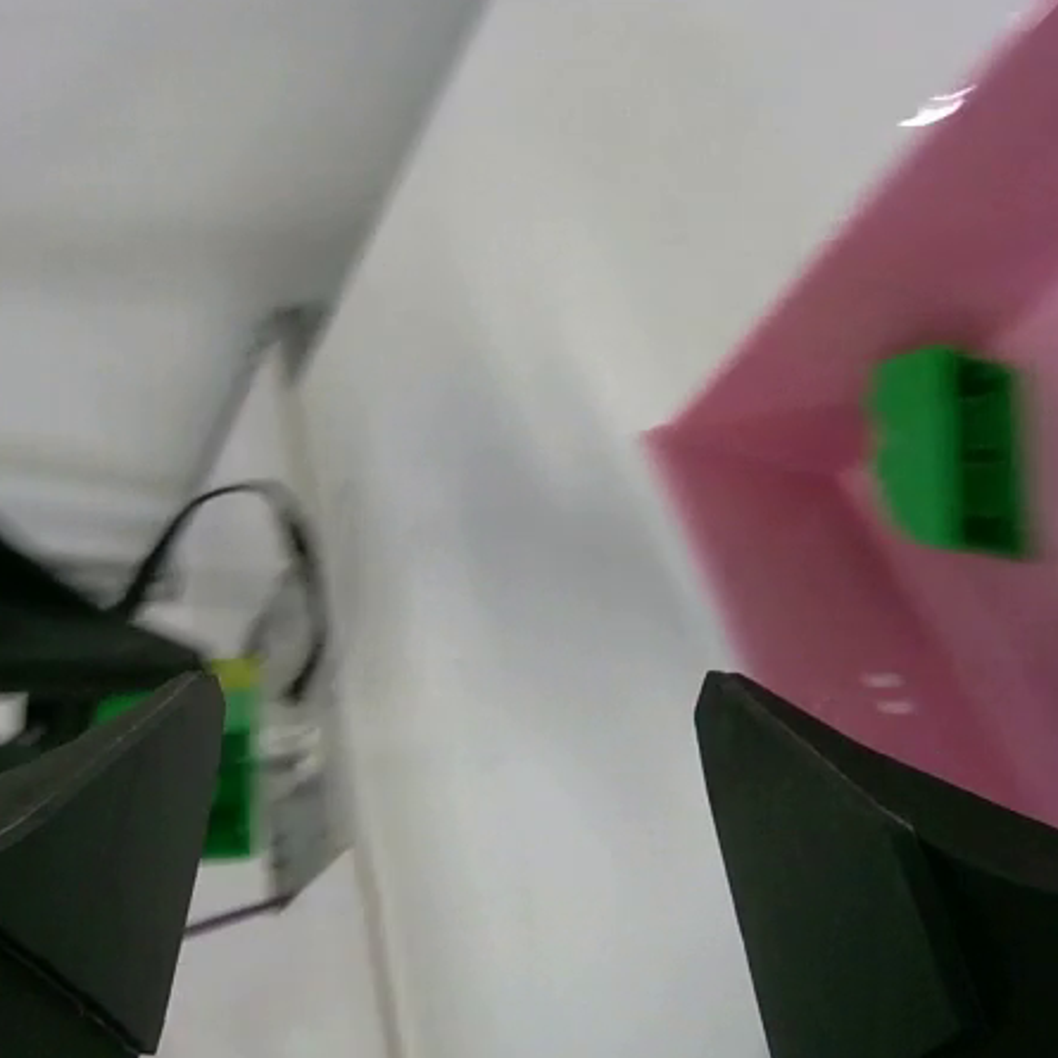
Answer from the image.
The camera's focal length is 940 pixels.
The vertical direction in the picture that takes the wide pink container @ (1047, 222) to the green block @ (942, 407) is down.
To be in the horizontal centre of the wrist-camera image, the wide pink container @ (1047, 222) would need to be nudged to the left.
